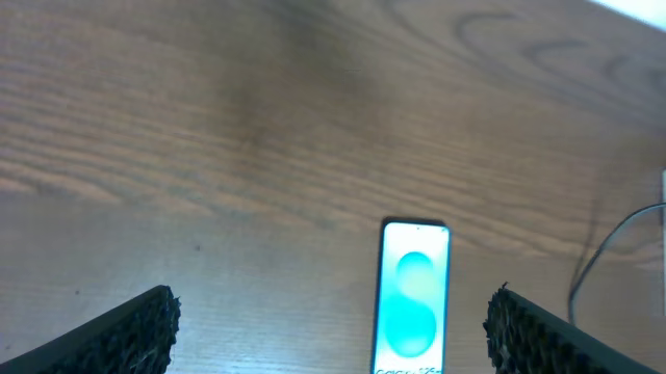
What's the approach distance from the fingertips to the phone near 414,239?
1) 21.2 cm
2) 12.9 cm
1

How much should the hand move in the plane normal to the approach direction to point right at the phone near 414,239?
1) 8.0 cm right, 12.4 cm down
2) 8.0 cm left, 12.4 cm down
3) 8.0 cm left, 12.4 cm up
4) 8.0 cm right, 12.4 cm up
1

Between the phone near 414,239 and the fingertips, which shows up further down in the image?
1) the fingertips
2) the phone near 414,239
1

